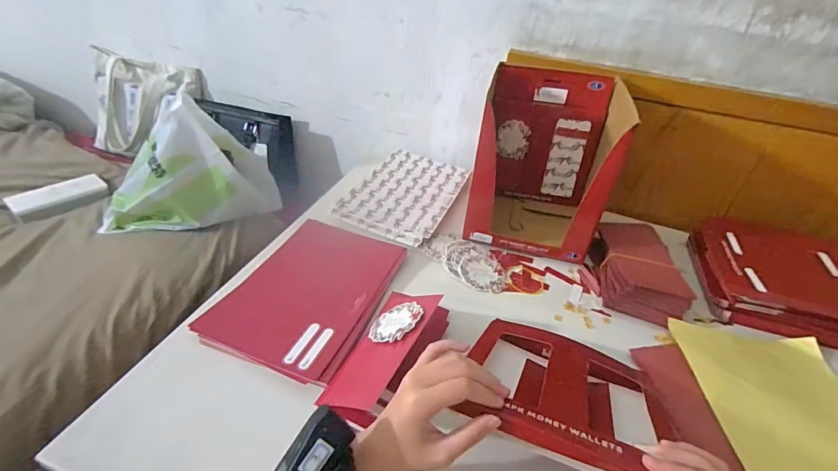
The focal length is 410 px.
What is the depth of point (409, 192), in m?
0.782
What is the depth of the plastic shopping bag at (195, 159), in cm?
81.3
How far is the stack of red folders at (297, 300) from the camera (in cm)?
57.6
